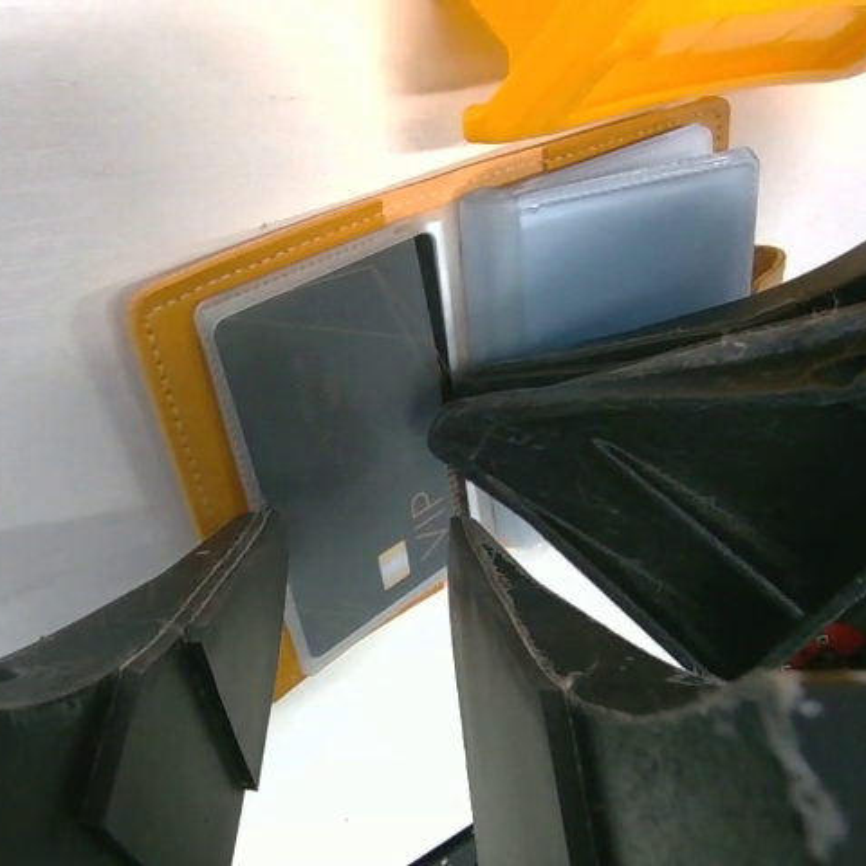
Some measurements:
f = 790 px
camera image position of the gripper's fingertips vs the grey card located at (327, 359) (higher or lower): Lower.
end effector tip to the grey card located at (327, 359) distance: 35 mm.
